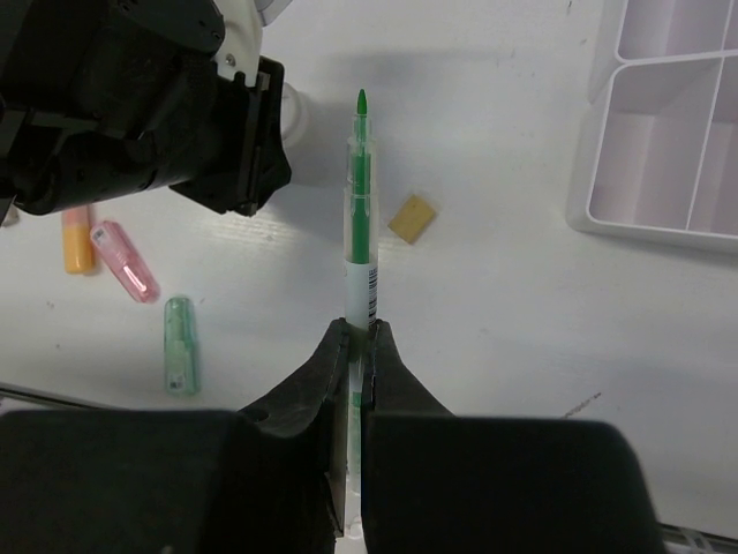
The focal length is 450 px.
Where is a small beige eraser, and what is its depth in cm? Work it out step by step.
Location: (416, 214)
Edges: (399, 236), (426, 202)
Size in the image = √((426 − 399)² + (236 − 202)²) = 43 px
Physical size ≈ 3.4 cm
Distance from the camera = focal length × physical size / size in the image = 450 × 3.4 / 43 = 35.6 cm
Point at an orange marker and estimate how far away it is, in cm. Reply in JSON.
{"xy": [75, 219], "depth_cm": 40.9}
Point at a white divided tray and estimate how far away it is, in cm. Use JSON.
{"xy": [667, 196], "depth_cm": 26.2}
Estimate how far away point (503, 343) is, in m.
0.345
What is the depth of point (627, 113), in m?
0.323
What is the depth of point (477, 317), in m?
0.349
